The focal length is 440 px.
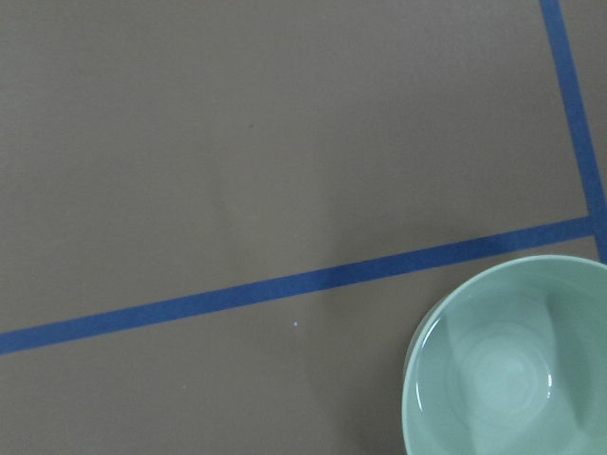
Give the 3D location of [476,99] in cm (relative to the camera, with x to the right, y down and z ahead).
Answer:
(8.9, -6.8, 22.8)

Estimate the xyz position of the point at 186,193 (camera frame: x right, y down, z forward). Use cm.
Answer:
(-5.9, -1.8, 22.1)

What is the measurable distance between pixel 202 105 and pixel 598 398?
236mm

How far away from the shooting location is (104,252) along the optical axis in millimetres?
218

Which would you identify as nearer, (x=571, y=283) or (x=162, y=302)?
(x=571, y=283)

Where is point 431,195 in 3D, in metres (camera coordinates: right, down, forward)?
(0.064, -0.017, 0.224)

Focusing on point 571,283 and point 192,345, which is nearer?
point 571,283

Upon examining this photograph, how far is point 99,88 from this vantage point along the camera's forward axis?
0.225 metres

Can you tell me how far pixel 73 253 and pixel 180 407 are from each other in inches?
3.62

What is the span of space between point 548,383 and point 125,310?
20.8cm

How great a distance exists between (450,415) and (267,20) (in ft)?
0.712

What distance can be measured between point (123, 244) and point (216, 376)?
0.262 feet

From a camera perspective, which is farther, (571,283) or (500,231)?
(500,231)

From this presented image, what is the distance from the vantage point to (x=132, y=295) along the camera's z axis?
0.711 feet

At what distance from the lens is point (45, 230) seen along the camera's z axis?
0.717ft

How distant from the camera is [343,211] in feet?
0.729

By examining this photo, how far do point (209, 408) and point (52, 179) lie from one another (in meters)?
0.137

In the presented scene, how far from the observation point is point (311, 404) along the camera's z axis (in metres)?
0.215

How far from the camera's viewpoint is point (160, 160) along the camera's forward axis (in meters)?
0.222

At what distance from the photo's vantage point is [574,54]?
23.0cm

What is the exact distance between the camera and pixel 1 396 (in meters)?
0.212
